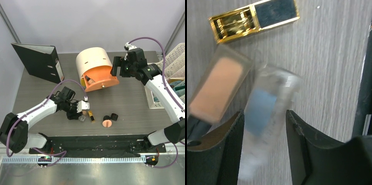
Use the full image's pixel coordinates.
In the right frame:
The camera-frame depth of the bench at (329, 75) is 18.2 cm.
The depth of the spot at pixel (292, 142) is 11.8 cm.
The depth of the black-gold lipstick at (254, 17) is 13.6 cm.
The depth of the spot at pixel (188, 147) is 6.7 cm.
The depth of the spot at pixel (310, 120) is 19.2 cm.
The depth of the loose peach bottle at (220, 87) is 14.0 cm.
